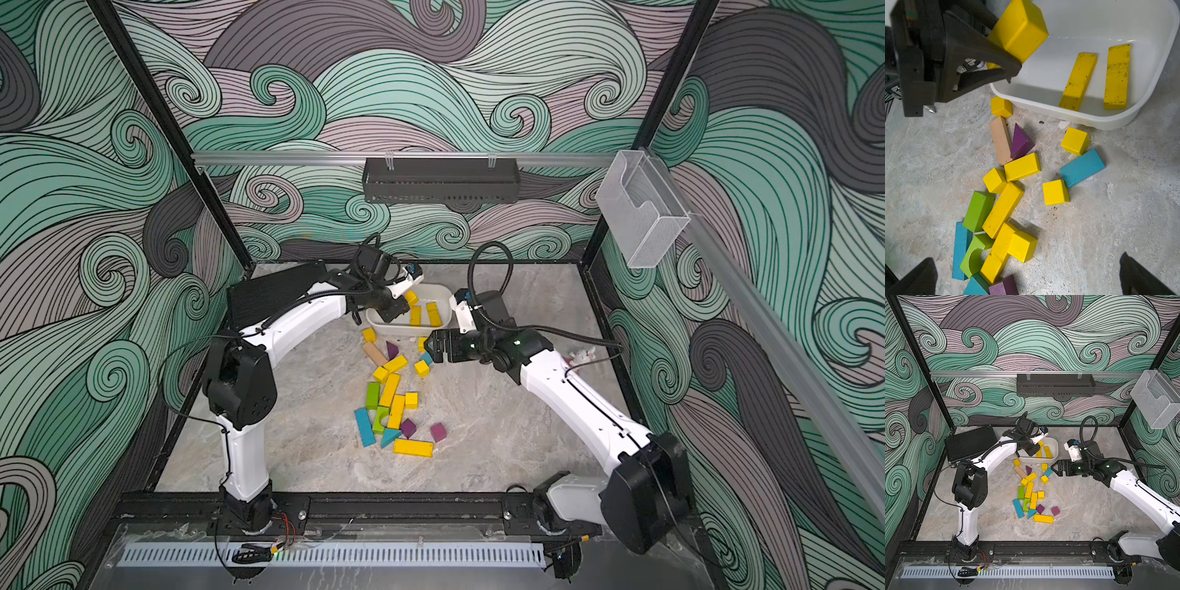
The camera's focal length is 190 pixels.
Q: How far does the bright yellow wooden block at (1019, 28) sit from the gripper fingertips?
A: Estimated at 6.6 inches.
